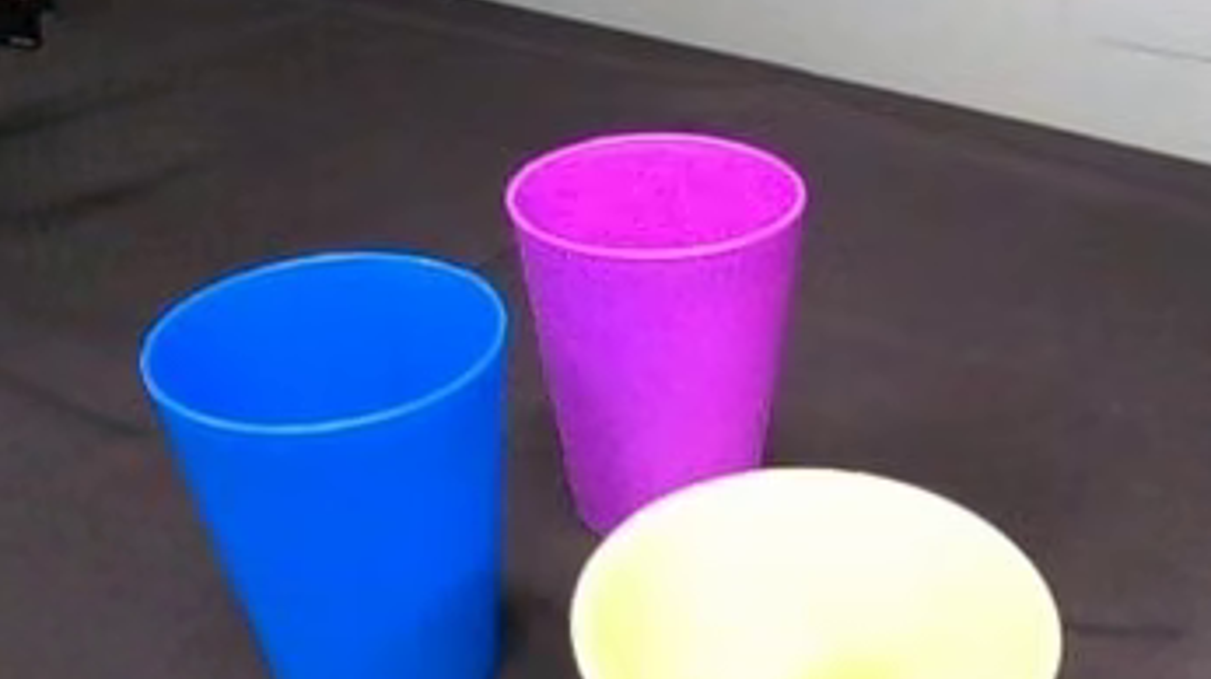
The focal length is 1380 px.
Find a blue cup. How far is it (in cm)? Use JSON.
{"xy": [327, 390], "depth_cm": 28.0}
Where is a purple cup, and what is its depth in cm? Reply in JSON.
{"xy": [645, 362], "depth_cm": 28.4}
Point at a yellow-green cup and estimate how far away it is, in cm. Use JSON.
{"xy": [817, 652], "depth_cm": 21.3}
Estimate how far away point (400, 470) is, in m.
0.228
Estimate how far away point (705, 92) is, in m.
0.575
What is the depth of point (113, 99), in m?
0.573
